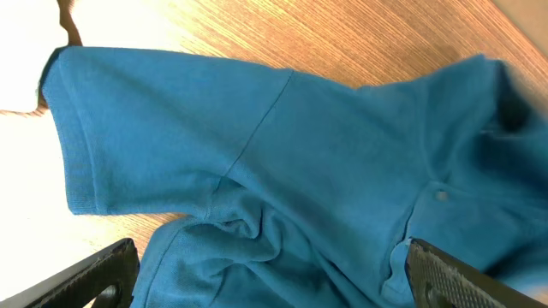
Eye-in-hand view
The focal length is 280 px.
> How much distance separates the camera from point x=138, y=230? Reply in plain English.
Seen from the camera, point x=138, y=230 lies at a depth of 23.7cm.
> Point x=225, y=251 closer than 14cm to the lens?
No
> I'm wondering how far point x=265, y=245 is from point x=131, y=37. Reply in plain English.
The real-world distance between point x=131, y=37 and point x=265, y=245 is approximately 21.4cm.
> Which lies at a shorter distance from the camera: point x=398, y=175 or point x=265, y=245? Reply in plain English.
Of point x=398, y=175 and point x=265, y=245, nearest the camera position is point x=265, y=245.
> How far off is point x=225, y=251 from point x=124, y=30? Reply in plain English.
The estimated distance from point x=225, y=251 to point x=124, y=30 is 20.5cm.
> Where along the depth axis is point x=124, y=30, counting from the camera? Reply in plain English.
The distance from the camera to point x=124, y=30 is 23.2cm.
